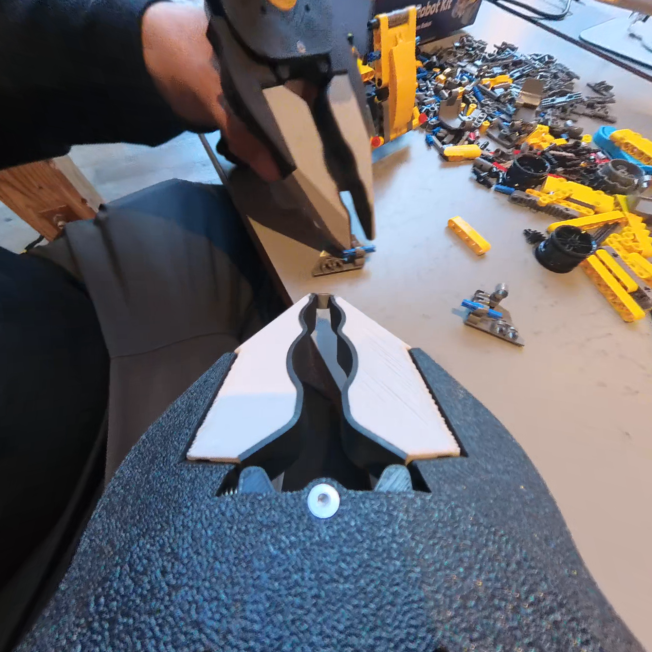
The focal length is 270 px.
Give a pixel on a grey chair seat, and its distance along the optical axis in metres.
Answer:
(159, 282), 0.280 metres

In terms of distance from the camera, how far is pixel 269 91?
0.146 meters

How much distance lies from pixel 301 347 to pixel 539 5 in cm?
80.9

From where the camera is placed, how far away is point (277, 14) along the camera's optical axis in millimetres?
143

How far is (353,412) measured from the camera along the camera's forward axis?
0.242 ft

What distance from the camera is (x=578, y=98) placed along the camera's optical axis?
0.308 meters

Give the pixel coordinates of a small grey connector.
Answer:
[322, 301]

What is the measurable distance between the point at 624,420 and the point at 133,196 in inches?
19.65

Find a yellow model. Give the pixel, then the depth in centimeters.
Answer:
(395,70), 21.2 centimeters

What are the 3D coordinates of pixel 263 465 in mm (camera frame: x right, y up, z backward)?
(-15, -34, -66)

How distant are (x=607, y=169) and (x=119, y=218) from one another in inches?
19.74

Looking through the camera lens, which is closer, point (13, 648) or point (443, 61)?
point (13, 648)

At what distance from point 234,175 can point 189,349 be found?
0.537 ft

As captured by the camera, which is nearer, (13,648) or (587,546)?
(587,546)

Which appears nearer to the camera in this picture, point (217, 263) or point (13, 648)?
point (13, 648)

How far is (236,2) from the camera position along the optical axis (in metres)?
0.131

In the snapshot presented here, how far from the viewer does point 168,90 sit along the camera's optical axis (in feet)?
0.627

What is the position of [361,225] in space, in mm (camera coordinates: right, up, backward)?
(26, 75, -203)

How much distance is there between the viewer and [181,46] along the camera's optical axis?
0.565ft

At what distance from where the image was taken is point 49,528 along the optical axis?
173mm
